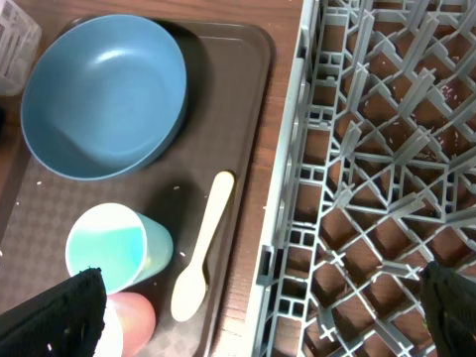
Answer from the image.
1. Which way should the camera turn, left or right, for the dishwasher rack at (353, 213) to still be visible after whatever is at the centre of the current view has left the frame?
right
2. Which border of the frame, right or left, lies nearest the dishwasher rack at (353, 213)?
right
